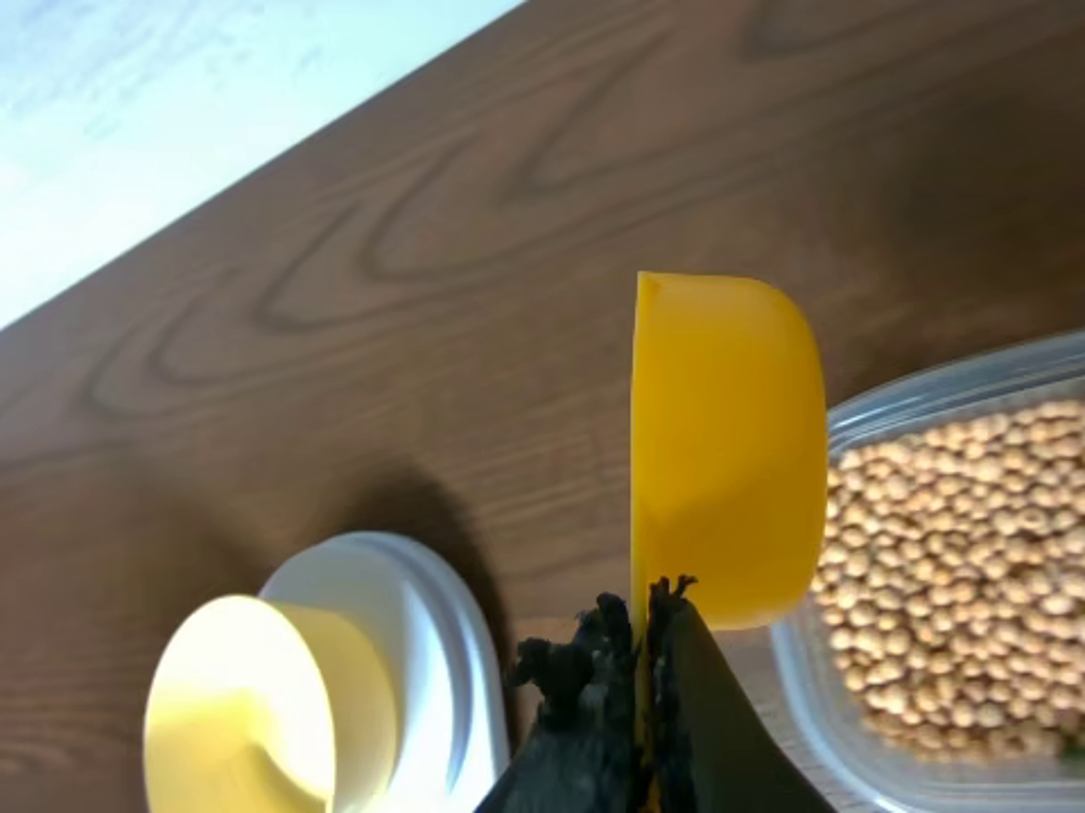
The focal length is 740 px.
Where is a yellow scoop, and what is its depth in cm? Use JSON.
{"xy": [728, 403], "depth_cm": 11.3}
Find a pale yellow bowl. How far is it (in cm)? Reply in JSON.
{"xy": [272, 719], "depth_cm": 33.8}
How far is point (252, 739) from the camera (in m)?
0.34
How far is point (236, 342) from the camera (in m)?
0.46
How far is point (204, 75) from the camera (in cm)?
40.1
